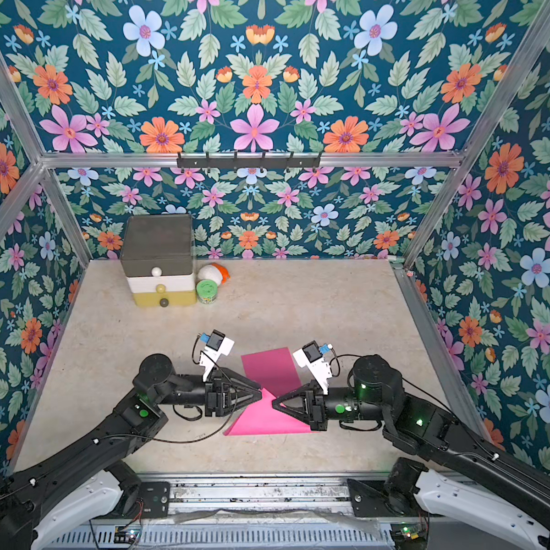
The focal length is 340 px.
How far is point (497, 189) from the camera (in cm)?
85.3
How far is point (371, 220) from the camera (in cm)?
113.6
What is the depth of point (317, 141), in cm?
92.5
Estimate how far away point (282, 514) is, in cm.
73.5
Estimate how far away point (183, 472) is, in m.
0.801
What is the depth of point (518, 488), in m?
0.448
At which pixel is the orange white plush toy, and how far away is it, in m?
(210, 271), 1.113 m
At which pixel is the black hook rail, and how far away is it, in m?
(236, 163), 0.948 m
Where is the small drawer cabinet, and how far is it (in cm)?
(157, 261), 94.5 cm
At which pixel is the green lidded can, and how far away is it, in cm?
(207, 290), 107.0 cm
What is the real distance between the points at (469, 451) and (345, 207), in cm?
79.9
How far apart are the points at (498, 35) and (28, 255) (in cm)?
126.3
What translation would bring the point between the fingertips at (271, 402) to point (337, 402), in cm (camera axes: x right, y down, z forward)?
10.9, -1.9, -5.8
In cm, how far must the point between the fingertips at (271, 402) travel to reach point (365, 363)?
19.6
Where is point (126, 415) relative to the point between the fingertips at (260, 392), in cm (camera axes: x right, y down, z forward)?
-23.8, 2.4, -4.9
